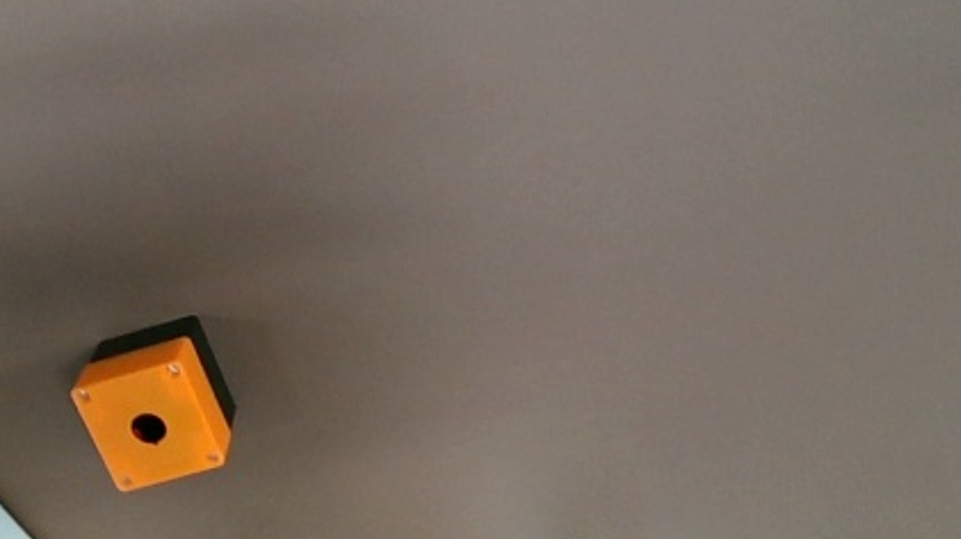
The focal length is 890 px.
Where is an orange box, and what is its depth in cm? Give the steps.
Pixel: (156, 405)
Edge pixels: (131, 334), (178, 475)
Span in pixels = sqrt((178 - 131)^2 + (475 - 334)^2) = 149 px
Real span ≈ 9.5 cm
Depth = focal length * real span / span in pixels = 890 * 9.5 / 149 = 56.7 cm
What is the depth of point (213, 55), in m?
0.520
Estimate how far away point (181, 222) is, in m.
0.558
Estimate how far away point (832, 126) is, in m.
0.537
